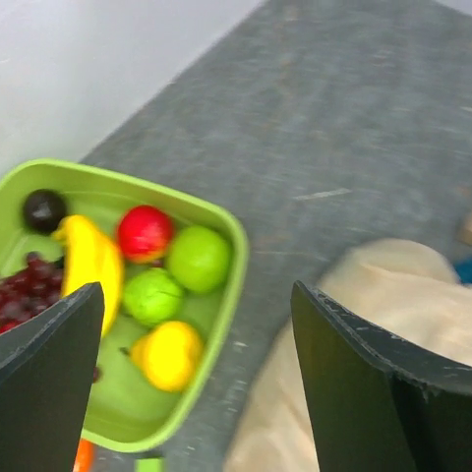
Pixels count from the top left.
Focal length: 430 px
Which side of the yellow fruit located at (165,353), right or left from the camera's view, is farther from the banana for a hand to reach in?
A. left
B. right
B. right
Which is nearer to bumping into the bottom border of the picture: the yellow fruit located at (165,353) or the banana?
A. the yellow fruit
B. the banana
A. the yellow fruit
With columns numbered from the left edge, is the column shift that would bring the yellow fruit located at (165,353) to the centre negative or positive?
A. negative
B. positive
B. positive
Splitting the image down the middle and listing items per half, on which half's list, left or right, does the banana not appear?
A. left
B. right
B. right
